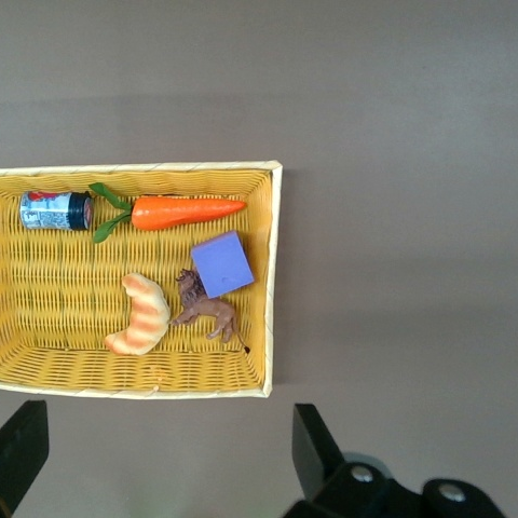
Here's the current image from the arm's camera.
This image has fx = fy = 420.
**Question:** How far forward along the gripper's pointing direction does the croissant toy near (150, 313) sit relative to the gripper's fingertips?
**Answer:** about 37 centimeters

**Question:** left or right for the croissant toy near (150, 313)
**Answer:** left

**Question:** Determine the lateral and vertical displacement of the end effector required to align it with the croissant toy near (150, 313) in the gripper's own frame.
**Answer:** left by 5 centimeters, down by 5 centimeters

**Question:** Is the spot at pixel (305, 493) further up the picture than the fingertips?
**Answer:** no

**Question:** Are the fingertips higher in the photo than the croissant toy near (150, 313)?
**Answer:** no

